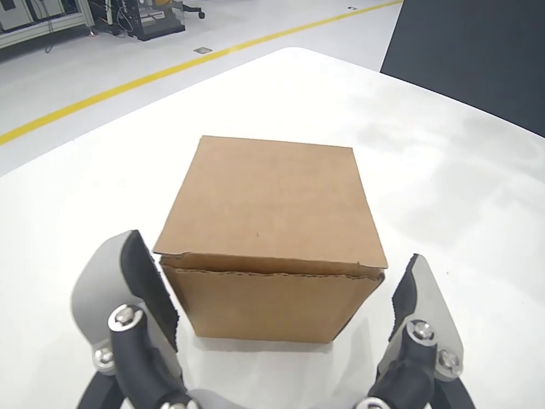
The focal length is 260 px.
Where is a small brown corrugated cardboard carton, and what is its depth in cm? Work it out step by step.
Pixel: (268, 245)
Opposite edges: (161, 233), (382, 249)
Size in the image = √((382 - 161)² + (249 - 233)²) = 222 px
Physical size ≈ 8.1 cm
Distance = focal length × physical size / size in the image = 260 × 8.1 / 222 = 9.5 cm
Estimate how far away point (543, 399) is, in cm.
14.2
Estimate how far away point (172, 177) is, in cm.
23.7
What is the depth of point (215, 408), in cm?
6.0
